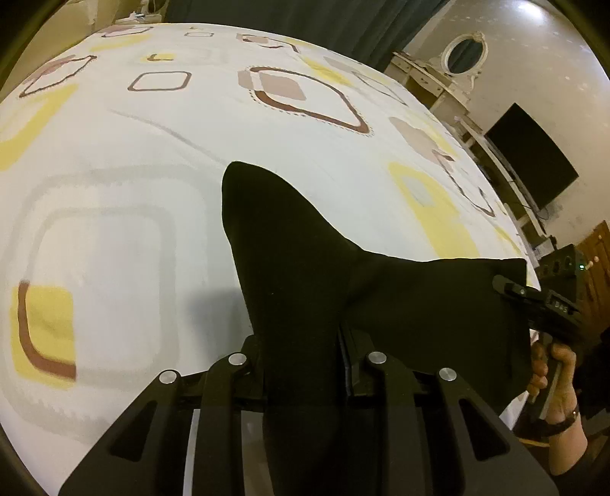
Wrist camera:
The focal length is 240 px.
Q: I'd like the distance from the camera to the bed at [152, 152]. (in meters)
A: 0.182 m
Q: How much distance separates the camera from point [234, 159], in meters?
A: 0.218 m
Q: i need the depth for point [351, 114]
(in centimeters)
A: 41.5 cm
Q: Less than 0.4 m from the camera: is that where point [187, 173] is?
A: yep
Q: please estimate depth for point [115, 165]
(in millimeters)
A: 158 mm
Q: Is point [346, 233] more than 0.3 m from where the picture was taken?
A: nope
